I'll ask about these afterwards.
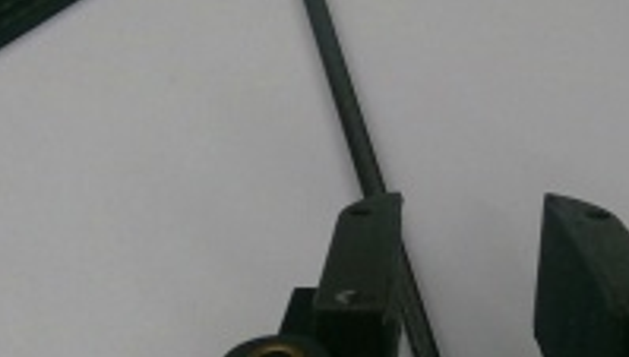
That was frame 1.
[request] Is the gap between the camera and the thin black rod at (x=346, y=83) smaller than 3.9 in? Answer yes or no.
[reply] No
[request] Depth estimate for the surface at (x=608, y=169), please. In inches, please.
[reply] 6.0 in
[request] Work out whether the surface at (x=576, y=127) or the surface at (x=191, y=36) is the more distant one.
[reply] The surface at (x=191, y=36)
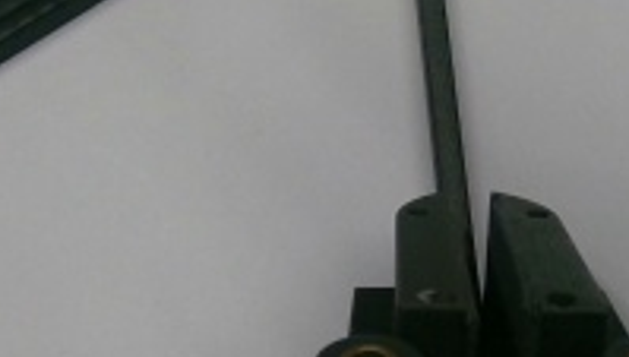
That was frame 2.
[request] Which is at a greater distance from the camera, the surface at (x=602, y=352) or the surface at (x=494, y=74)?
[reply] The surface at (x=494, y=74)
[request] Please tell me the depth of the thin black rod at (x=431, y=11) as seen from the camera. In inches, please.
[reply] 5.5 in
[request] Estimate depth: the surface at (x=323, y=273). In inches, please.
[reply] 4.7 in
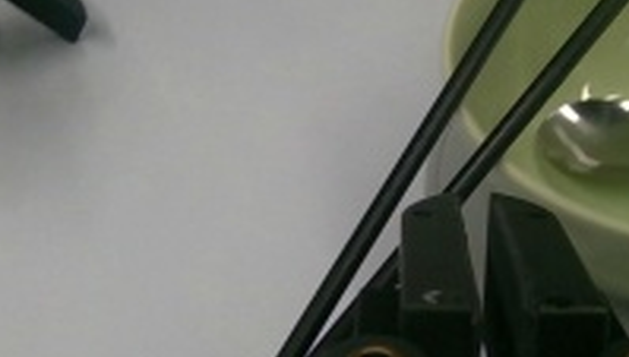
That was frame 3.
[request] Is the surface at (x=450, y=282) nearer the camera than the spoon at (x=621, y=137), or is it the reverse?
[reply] The surface at (x=450, y=282)
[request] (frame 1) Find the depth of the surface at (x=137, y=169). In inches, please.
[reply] 6.6 in
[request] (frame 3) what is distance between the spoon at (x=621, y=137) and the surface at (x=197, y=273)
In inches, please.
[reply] 5.6 in
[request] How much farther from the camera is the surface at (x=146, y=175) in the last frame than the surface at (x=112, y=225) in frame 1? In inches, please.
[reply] 4.0 in
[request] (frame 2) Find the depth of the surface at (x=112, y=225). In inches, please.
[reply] 5.1 in
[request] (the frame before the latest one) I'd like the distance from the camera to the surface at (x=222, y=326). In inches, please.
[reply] 4.7 in
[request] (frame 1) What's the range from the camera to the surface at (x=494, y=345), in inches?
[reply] 5.3 in
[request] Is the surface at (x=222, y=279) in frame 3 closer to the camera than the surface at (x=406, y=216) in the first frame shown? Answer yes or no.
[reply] No
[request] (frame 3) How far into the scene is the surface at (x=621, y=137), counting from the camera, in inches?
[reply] 7.9 in
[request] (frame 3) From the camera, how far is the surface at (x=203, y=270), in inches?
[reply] 9.1 in
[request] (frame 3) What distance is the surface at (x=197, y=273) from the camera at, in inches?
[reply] 9.1 in
